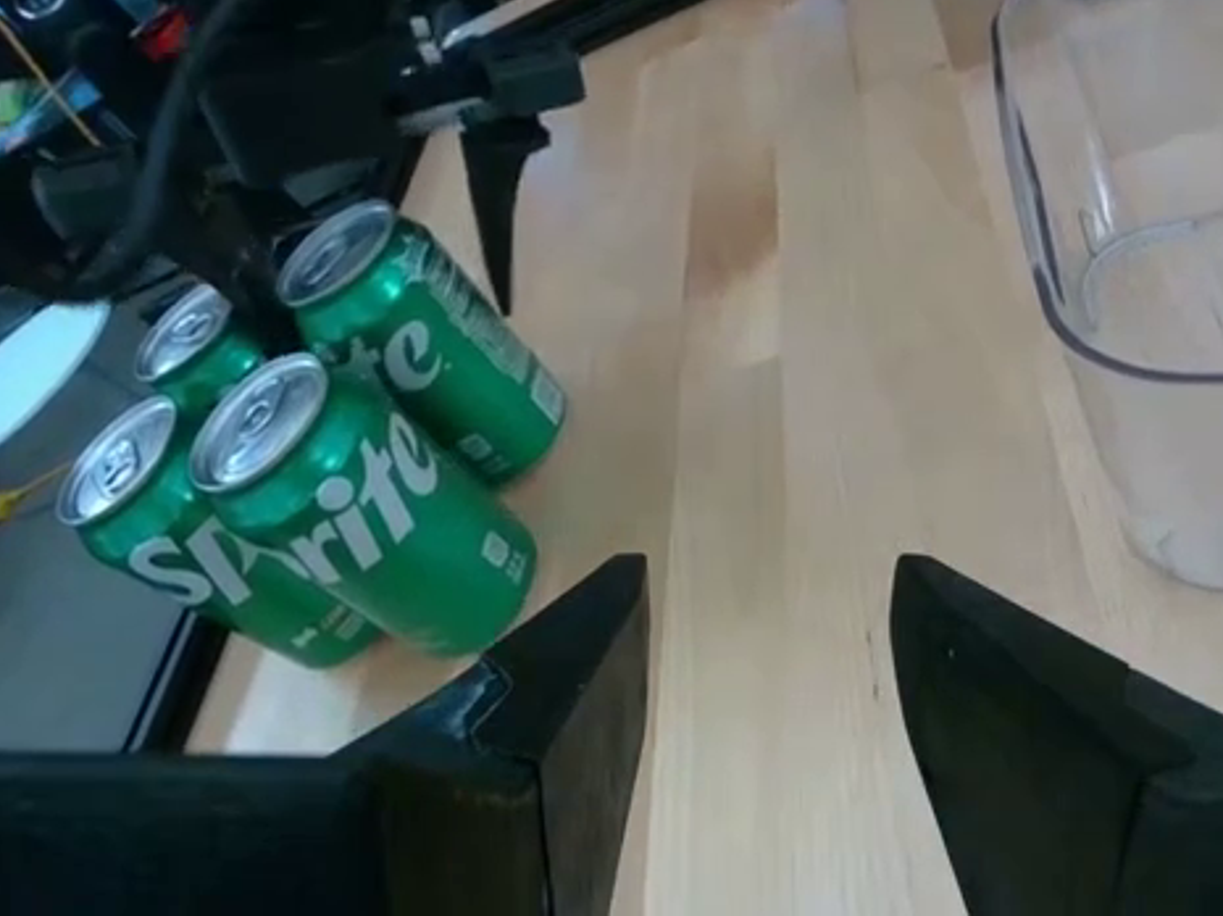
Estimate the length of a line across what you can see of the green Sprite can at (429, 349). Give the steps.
Real size ~ 13.0 cm
Opposite edges: (312, 232), (539, 459)
Size in the image = sqrt((539 - 312)**2 + (459 - 232)**2) = 321 px
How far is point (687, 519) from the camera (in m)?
0.33
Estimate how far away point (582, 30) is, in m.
0.63
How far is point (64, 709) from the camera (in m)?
2.14
